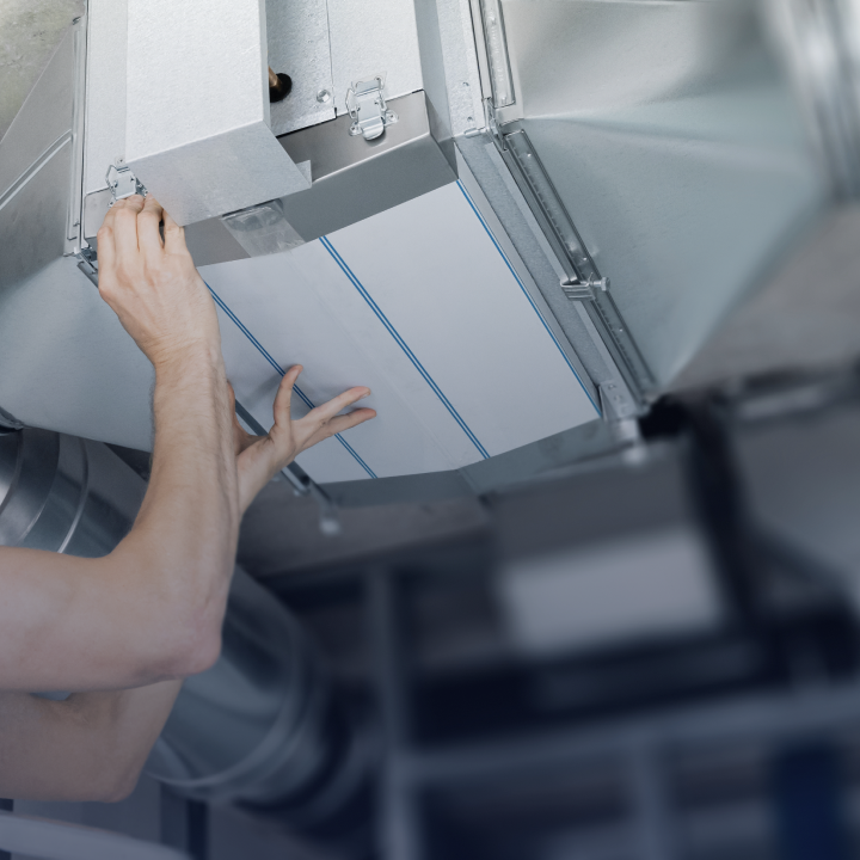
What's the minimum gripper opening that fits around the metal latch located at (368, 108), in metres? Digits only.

0.041

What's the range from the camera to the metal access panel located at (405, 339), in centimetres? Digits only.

113.4

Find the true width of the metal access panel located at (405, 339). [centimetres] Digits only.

41.8

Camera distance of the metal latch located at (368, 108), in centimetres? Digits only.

97.2

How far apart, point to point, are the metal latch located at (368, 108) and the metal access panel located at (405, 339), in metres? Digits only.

0.257

